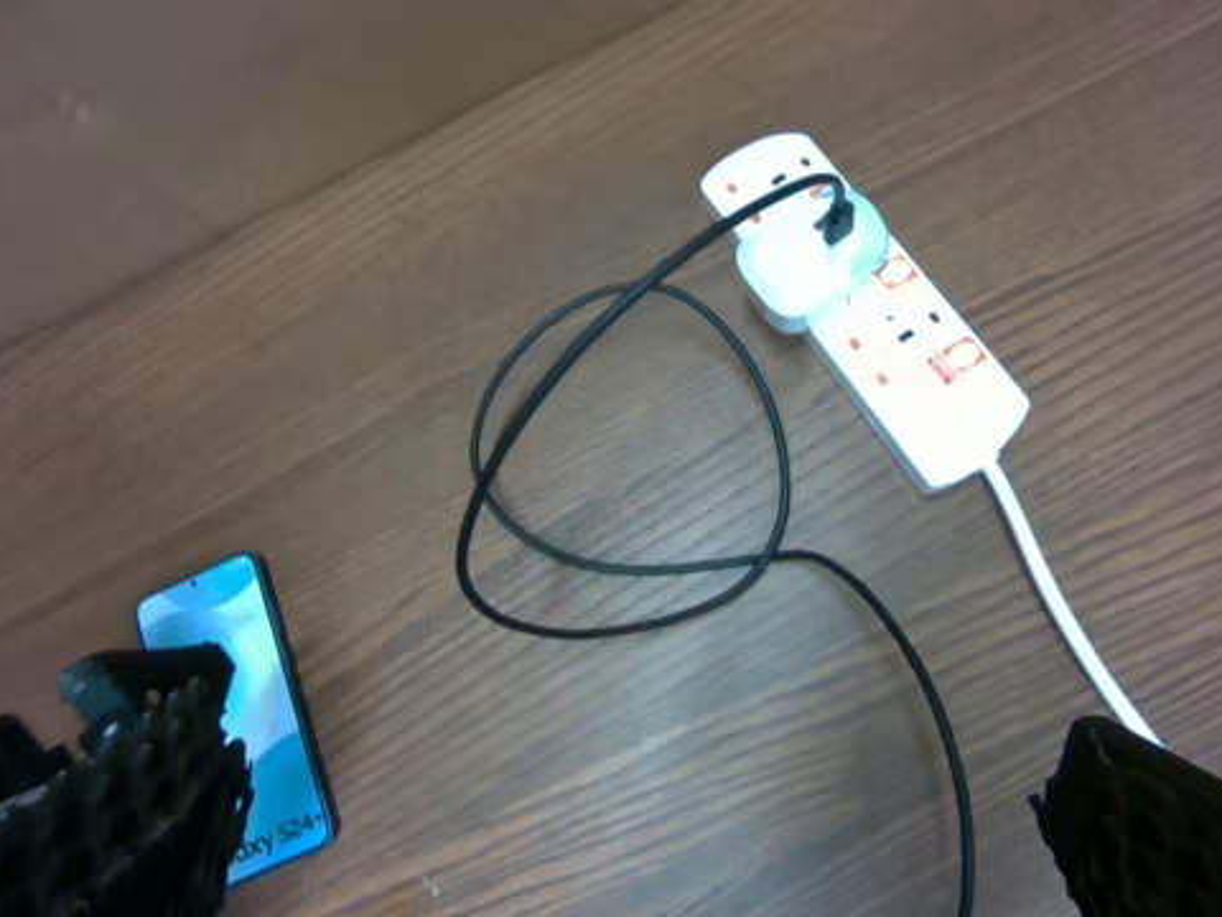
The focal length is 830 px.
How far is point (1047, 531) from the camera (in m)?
0.396
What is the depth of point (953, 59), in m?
0.461
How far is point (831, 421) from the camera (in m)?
0.424
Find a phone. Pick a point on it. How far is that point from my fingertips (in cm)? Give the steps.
Where the fingertips would meet: pixel (657, 758), depth ≈ 9.5 cm
Phone: pixel (217, 607), depth ≈ 43.8 cm
Forward = object depth − fingertip depth = 43.8 − 9.5 = 34.3 cm
Right of the fingertips ≈ -23.6 cm
Down from the fingertips ≈ 4.7 cm
Total distance = √(forward² + right² + down²) = √(34.3² + (-23.6)² + 4.7²) = 41.9 cm
